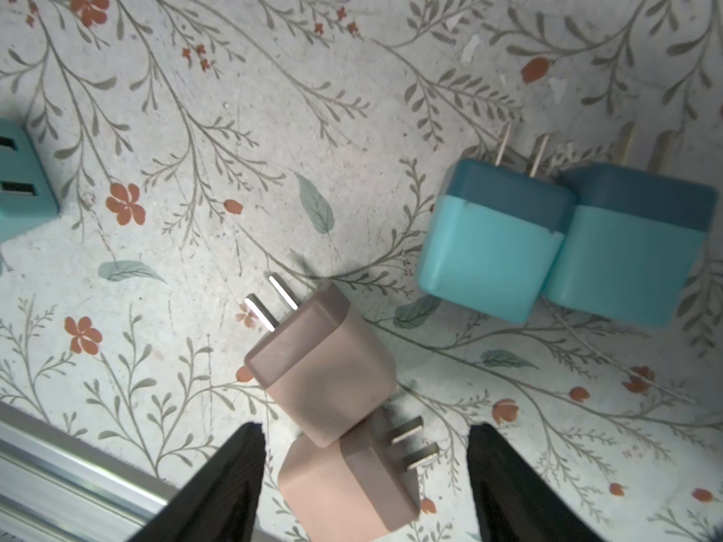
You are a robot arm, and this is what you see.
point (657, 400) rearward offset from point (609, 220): 0.034 m.
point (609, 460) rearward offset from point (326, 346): 0.026 m.
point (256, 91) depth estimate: 0.125 m.
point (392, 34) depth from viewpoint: 0.117 m.
